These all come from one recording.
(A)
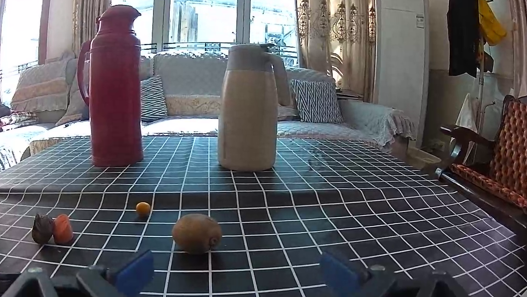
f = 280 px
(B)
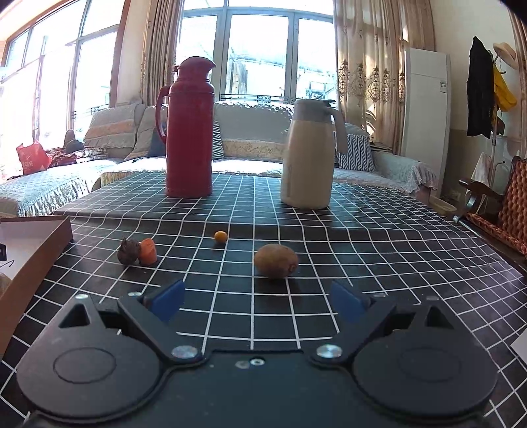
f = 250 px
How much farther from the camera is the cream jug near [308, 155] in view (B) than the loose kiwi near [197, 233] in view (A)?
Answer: 21.8 cm
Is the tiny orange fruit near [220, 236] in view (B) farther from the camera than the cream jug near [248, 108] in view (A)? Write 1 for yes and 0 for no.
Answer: 0
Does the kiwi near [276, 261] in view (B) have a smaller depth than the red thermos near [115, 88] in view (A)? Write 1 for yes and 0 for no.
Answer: 1
